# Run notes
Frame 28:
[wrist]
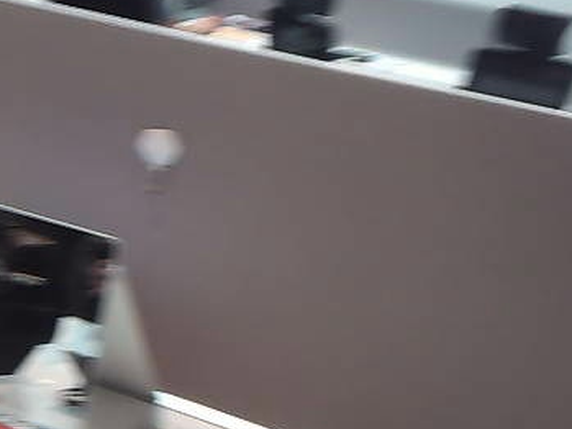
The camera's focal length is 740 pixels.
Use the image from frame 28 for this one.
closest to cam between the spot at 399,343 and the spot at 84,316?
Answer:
The spot at 84,316.
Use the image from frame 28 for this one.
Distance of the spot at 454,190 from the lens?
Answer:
56.5 centimetres.
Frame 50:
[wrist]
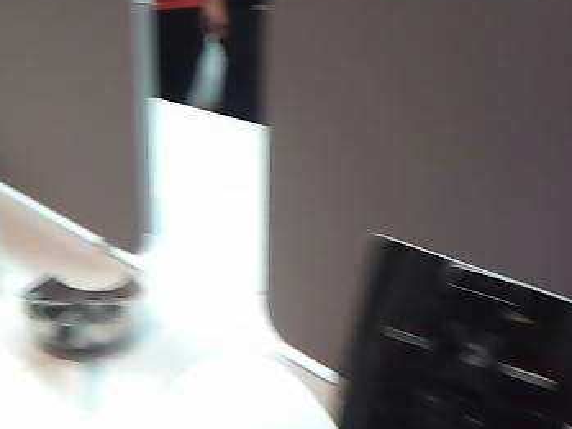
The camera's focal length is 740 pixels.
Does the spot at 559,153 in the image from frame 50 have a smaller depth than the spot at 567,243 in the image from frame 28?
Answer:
Yes.
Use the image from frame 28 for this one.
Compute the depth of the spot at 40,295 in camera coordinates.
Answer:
48.7 centimetres.
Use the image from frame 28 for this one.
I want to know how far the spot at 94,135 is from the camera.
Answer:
61.5 centimetres.
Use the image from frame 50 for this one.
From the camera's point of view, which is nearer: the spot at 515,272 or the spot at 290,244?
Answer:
The spot at 515,272.
